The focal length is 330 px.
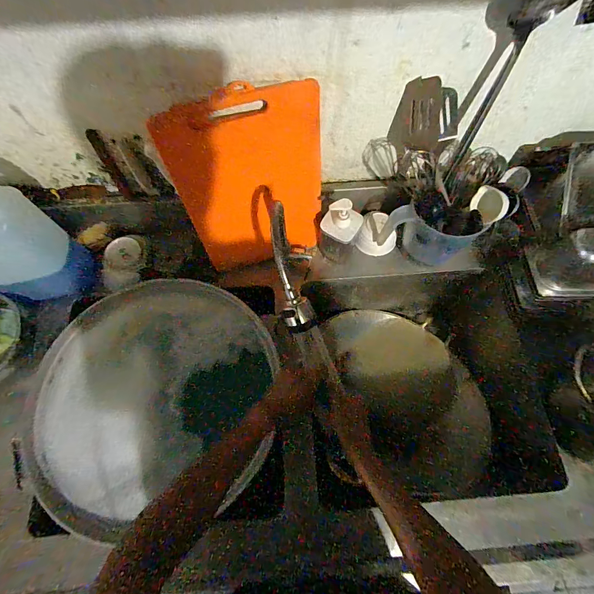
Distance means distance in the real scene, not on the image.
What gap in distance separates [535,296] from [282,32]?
24.94 inches

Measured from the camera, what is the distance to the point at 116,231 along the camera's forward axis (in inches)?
29.72

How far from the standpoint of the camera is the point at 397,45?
1.604ft

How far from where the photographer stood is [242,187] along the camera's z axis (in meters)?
0.634

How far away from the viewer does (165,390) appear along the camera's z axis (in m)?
0.656

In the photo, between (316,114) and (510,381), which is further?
(510,381)

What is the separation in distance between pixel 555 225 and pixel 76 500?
101.6 cm

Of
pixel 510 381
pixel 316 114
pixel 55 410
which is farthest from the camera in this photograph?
pixel 510 381

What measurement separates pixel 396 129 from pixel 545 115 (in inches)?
10.95

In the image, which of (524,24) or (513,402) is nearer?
(524,24)

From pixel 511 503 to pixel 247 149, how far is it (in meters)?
0.784

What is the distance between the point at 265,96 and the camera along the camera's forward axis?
0.526m

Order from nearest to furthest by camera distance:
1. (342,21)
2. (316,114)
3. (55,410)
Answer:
(342,21) < (316,114) < (55,410)

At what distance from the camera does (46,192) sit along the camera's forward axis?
0.688 meters

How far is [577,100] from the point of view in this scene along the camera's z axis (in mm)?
591

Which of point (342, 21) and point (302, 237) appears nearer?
point (342, 21)

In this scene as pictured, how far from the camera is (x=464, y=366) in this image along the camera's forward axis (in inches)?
32.69

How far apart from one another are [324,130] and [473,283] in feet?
1.645

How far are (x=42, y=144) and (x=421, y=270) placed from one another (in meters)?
0.811

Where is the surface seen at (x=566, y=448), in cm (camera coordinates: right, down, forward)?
(50.0, 28.1, 61.3)

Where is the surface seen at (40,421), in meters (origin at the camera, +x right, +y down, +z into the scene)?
(-0.488, 0.237, 0.630)

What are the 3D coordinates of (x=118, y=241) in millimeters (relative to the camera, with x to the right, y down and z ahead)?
(-392, -122, 729)

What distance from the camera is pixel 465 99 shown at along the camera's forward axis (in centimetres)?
56.0
